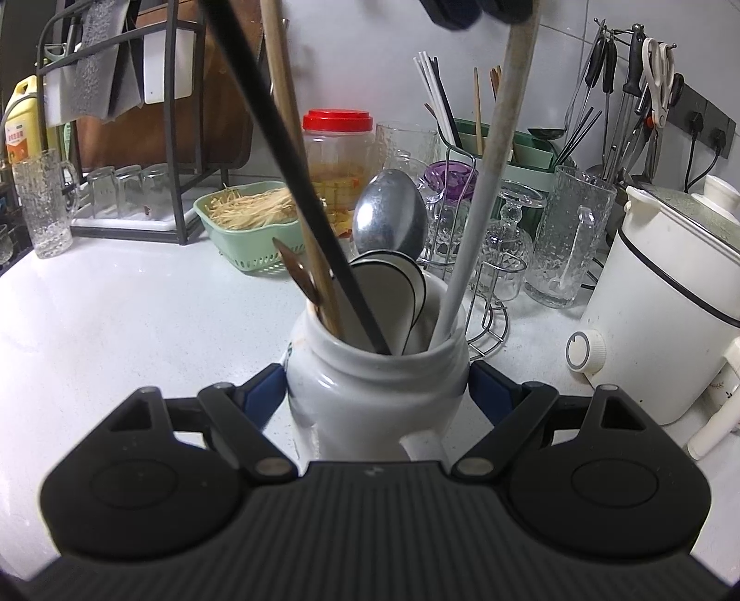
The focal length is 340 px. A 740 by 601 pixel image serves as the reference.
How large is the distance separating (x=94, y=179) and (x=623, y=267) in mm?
713

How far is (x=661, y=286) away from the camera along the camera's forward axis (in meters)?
0.189

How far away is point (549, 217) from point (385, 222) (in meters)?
0.261

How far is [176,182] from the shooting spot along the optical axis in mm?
359

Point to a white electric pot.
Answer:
(661, 301)

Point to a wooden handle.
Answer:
(287, 115)

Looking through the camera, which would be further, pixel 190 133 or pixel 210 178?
pixel 210 178

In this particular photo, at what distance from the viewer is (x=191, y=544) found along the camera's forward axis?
3.3 cm

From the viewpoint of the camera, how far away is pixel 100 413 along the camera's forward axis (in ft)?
0.613

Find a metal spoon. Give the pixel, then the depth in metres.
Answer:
(388, 217), 0.147 metres

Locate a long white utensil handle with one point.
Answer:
(481,208)

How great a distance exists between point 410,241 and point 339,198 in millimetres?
297

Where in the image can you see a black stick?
(300, 167)

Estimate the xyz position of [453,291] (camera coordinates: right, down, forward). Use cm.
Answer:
(2.4, 0.2, 10.0)

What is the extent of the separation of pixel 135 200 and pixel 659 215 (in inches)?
24.78

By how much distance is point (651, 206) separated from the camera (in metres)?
0.189

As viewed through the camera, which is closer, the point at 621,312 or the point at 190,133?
the point at 621,312

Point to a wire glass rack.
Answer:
(505,269)

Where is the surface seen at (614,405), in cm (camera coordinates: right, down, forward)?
(6.4, 3.2, 6.9)

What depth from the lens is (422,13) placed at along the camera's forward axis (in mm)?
366

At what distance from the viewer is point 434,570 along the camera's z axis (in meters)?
0.033

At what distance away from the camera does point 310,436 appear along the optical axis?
11.9 centimetres

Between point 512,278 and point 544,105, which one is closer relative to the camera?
point 512,278
